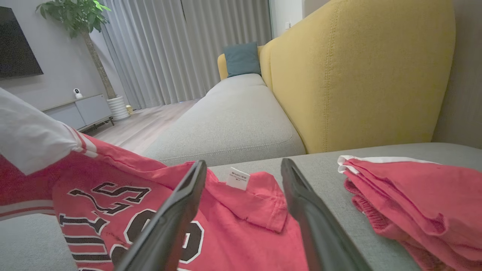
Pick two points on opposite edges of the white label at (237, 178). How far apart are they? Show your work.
Actual span: about 2.4 cm
Edge pixels: (228, 175), (247, 182)
Span in pixels = sqrt((247 - 228)^2 + (182 - 175)^2) = 20 px
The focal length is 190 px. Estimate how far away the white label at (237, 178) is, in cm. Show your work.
Distance = focal length * actual span / span in pixels = 190 * 2.4 / 20 = 22.8 cm
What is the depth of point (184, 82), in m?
3.597
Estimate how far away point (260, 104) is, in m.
0.869
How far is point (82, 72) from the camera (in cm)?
276.4
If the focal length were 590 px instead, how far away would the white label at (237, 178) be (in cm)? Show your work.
Distance = focal length * actual span / span in pixels = 590 * 2.4 / 20 = 70.8 cm
